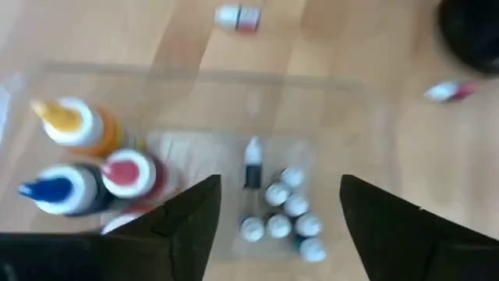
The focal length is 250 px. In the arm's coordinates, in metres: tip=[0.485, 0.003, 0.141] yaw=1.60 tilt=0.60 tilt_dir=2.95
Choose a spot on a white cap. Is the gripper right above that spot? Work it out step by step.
White cap: pixel (307, 225)
Spot straight below the gripper: (240, 197)
Gap right in the picture: about 0.053 m
Gap up in the picture: about -0.025 m
Picture right, in the arm's axes = (cos(yaw), sin(yaw)) = (cos(1.60), sin(1.60)) = (-0.029, 1.000)
Picture up, in the arm's axes = (-sin(yaw), cos(yaw)) = (-1.000, -0.029)
Move = gap right * picture right + gap up * picture up = 0.053 * (-0.029, 1.000) + (-0.025) * (-1.000, -0.029) = (0.023, 0.054) m
New position = tip + move = (0.485, 0.003) + (0.023, 0.054) = (0.508, 0.057) m
Distance to move = sqrt(0.023^2 + 0.054^2) = 0.059 m
Lined up (within 0.02 m)? 0.059 >= 0.02, so no
